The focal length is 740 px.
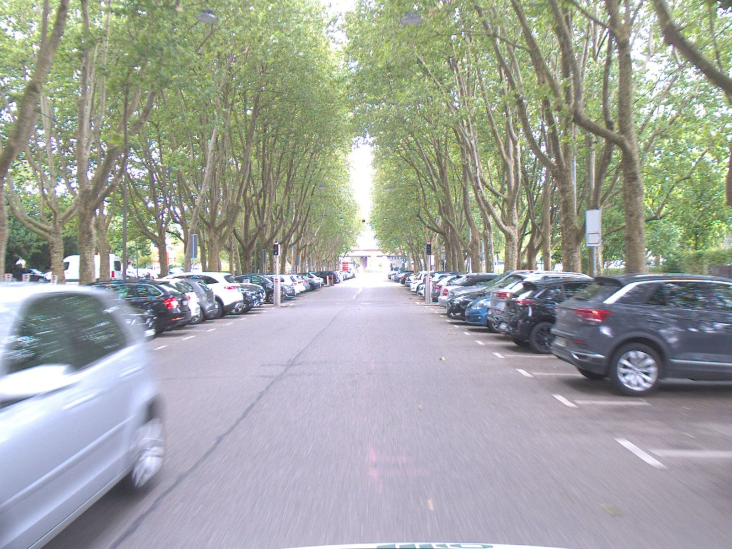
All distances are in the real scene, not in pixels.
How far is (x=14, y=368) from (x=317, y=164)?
74.8 metres

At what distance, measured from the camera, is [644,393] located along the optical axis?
929 cm

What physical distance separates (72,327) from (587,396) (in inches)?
256

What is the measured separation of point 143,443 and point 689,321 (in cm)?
700

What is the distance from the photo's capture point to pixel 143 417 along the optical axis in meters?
4.99

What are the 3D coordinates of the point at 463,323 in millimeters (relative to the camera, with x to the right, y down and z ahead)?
(2928, 1417, 22168)

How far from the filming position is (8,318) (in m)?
5.67

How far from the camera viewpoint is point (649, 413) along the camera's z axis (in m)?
8.11

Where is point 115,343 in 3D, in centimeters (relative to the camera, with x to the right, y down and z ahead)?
(-161, 42, 482)

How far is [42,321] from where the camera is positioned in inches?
187

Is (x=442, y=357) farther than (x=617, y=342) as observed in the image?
Yes

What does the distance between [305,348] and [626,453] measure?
31.0ft

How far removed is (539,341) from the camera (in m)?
14.4

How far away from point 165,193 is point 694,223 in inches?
1862

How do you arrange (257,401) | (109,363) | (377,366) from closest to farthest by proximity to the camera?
(109,363), (257,401), (377,366)

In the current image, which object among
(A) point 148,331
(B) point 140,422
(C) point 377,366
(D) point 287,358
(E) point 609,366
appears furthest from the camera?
(D) point 287,358

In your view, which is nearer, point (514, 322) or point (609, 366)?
point (609, 366)

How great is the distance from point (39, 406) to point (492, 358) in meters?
10.2

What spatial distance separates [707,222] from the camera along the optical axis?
5345 centimetres

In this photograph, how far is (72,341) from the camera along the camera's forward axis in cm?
474

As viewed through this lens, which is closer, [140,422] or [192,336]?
[140,422]

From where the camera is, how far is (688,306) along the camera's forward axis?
30.6 ft

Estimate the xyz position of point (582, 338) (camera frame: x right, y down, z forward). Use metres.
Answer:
(2.83, 0.80, 9.54)
